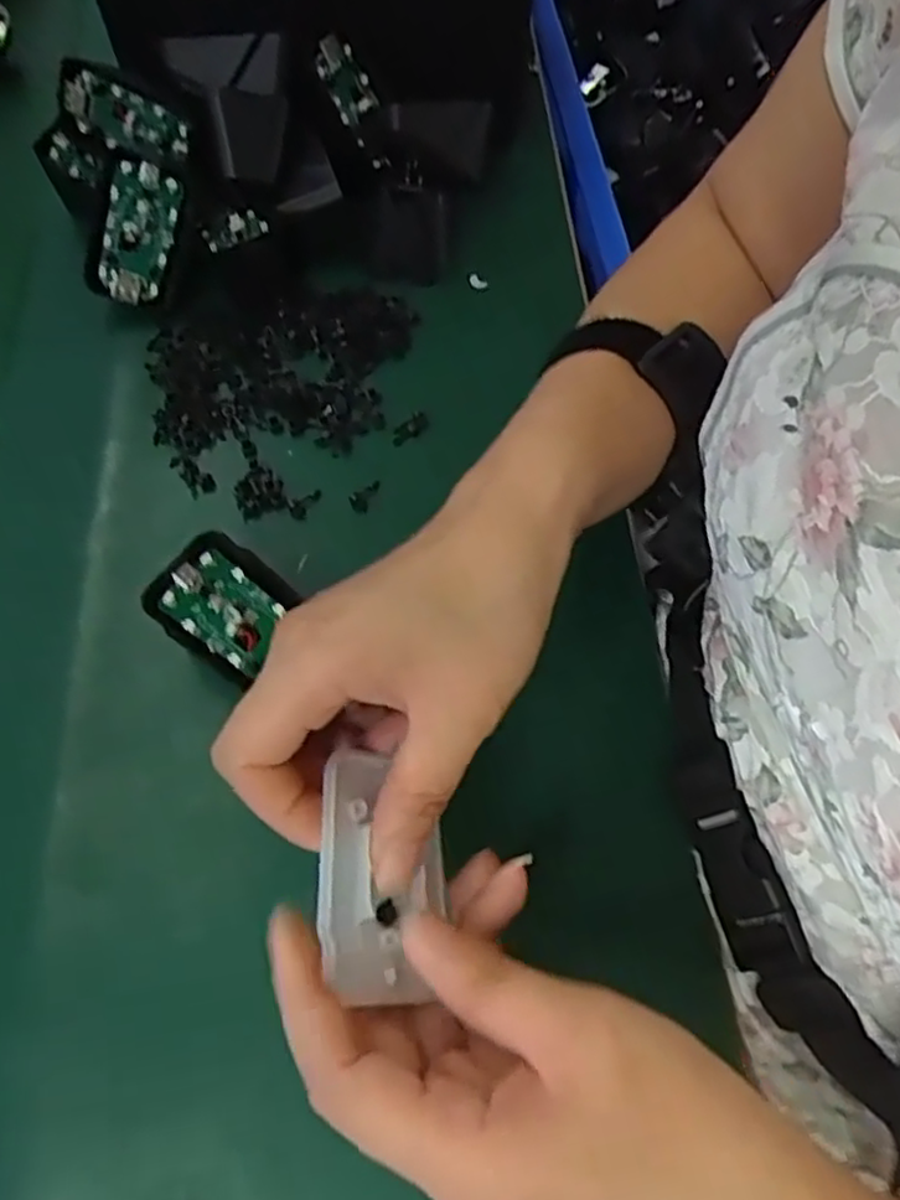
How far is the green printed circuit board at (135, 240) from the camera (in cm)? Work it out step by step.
Opposite edges: (154, 163), (119, 304)
Real span ~ 7.4 cm
Apparent span = sqrt((154 - 119)**2 + (304 - 163)**2) = 145 px
Focal length ~ 810 px
Distance = focal length * real span / apparent span = 810 * 7.4 / 145 = 41.3 cm
